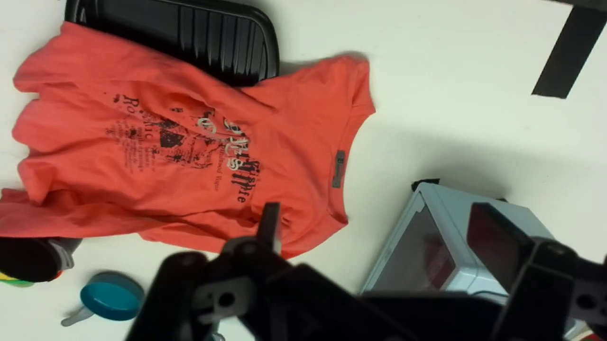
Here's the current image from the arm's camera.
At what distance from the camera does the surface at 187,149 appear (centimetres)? 52.1cm
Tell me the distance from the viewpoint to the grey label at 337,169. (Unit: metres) 0.536m
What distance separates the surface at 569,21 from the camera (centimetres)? 43.0cm
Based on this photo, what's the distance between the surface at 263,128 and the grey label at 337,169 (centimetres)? 13.4cm
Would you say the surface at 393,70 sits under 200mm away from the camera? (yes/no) no
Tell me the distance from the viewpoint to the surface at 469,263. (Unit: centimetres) 38.3cm
